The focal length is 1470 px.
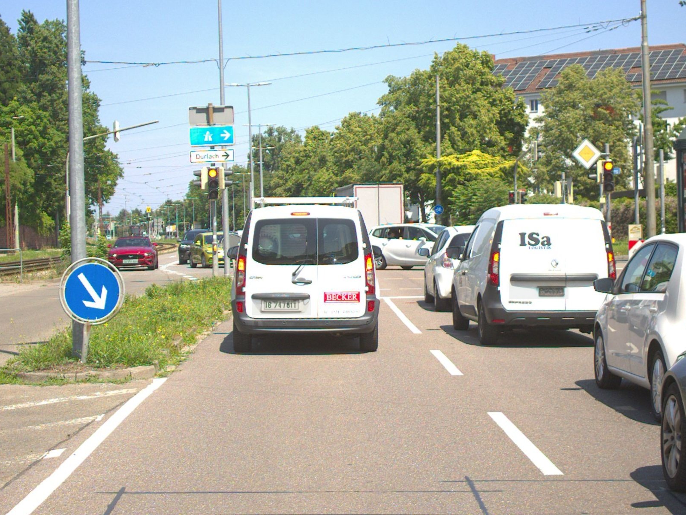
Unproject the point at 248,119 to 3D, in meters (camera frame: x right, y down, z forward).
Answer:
(-2.50, -3.65, 38.93)

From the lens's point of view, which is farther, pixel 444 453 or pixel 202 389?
pixel 202 389

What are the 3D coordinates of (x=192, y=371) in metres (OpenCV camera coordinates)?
(-1.58, 1.19, 15.44)

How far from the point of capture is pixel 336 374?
598 inches

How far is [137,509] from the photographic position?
7982 mm

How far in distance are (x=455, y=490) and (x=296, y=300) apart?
28.6ft

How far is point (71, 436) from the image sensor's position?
35.5ft

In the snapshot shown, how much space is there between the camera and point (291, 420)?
1159 centimetres

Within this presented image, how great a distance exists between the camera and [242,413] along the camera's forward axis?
12.0 metres

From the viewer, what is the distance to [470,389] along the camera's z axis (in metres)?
13.7

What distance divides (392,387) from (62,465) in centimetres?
499

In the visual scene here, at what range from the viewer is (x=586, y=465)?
9435mm

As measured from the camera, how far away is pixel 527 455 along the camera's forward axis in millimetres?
9807

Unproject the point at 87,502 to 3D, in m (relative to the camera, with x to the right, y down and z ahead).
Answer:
(-1.44, 1.36, 8.25)

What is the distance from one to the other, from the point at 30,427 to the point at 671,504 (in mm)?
5295

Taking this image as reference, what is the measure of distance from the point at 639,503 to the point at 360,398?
509cm

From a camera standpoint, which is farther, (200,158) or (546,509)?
(200,158)

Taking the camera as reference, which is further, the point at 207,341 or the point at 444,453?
the point at 207,341

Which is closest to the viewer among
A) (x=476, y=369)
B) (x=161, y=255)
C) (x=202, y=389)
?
(x=202, y=389)

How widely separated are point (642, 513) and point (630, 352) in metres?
5.01

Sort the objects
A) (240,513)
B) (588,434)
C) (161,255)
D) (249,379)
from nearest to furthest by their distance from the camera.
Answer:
(240,513), (588,434), (249,379), (161,255)

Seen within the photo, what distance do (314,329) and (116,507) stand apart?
914cm

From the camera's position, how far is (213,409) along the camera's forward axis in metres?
12.3
